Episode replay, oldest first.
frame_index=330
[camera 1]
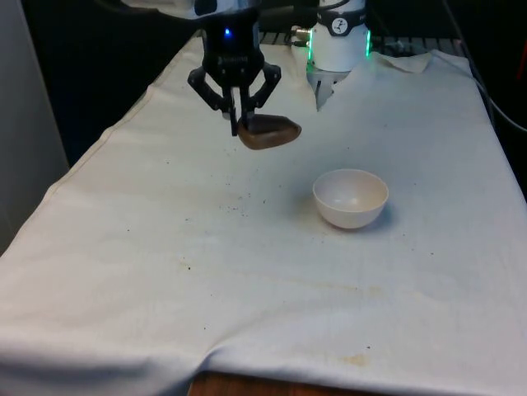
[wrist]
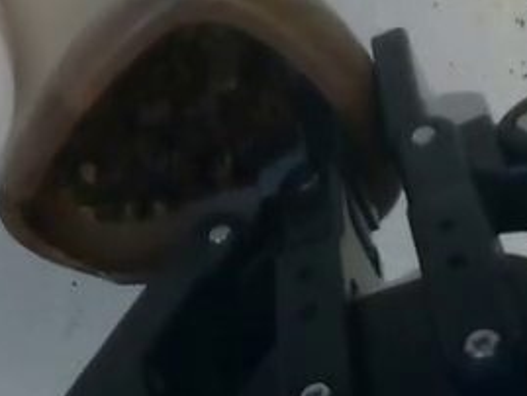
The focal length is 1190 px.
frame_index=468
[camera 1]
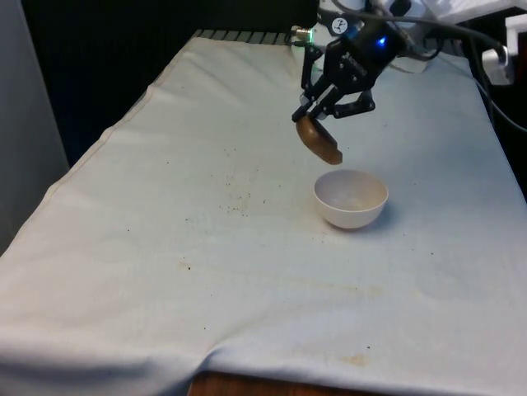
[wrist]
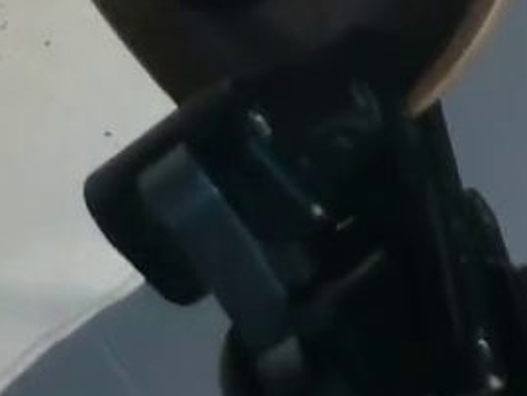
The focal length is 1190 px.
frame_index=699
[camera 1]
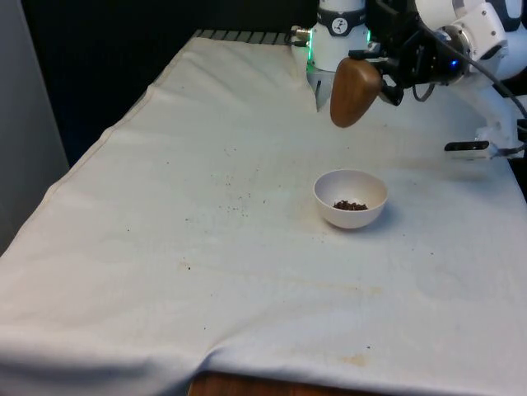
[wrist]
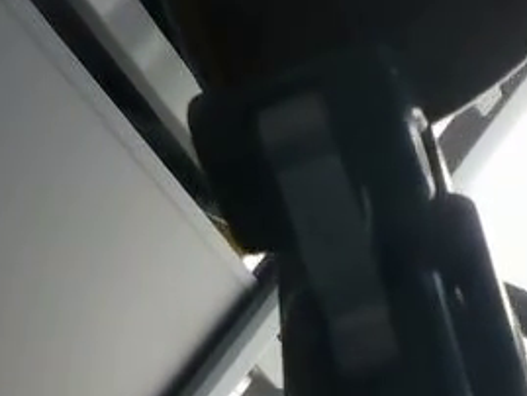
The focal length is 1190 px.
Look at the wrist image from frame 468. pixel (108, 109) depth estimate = 58.2 centimeters.
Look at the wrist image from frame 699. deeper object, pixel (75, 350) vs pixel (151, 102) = Pixel (151, 102).
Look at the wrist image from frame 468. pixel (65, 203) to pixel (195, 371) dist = 72.8 centimeters.
